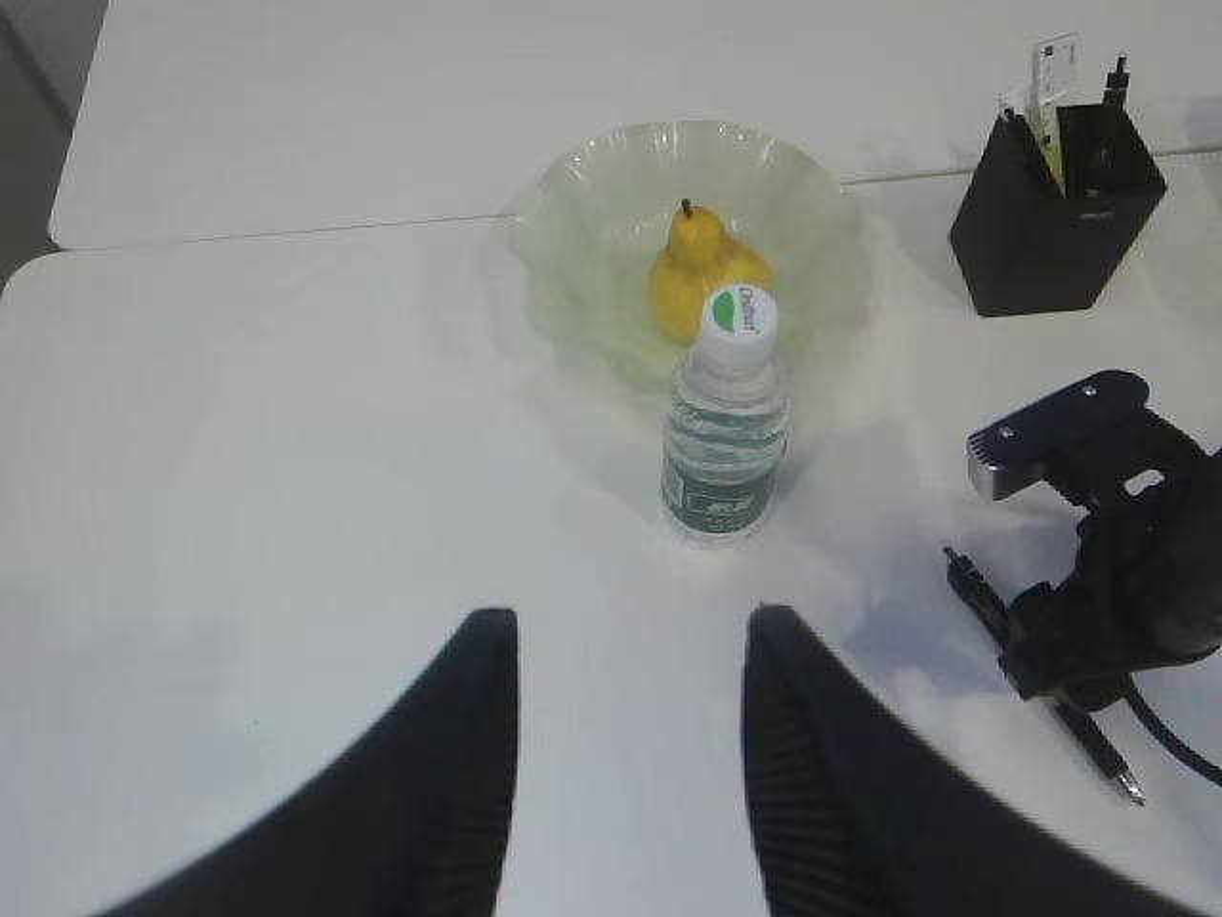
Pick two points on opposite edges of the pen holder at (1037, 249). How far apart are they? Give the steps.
Real size ≈ 9.8 cm
Edges: (972, 179), (1129, 244)
Size in pixels = √((1129 - 972)² + (244 - 179)²) = 170 px
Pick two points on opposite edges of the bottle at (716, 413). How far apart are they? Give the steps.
Real size ≈ 5.2 cm
Edges: (671, 408), (787, 421)
Size in pixels = √((787 - 671)² + (421 - 408)²) = 117 px
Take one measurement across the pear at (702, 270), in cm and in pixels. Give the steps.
Real size ≈ 6.8 cm
Edges: (655, 322), (732, 239)
Size in pixels = √((732 - 655)² + (322 - 239)²) = 113 px
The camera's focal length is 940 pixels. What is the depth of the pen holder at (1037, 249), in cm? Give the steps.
Distance from the camera = focal length × real size / size in pixels = 940 × 9.8 / 170 = 54.2 cm
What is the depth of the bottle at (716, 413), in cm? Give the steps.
Distance from the camera = focal length × real size / size in pixels = 940 × 5.2 / 117 = 41.8 cm
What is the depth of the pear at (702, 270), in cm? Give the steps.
Distance from the camera = focal length × real size / size in pixels = 940 × 6.8 / 113 = 56.6 cm
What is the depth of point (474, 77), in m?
0.733
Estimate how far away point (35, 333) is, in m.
0.605
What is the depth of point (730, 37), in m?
0.753
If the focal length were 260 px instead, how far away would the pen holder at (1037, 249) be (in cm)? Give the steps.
Distance from the camera = focal length × real size / size in pixels = 260 × 9.8 / 170 = 15.0 cm
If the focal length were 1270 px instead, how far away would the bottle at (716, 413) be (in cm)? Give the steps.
Distance from the camera = focal length × real size / size in pixels = 1270 × 5.2 / 117 = 56.4 cm
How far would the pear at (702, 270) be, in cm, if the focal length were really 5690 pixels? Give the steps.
Distance from the camera = focal length × real size / size in pixels = 5690 × 6.8 / 113 = 342.4 cm
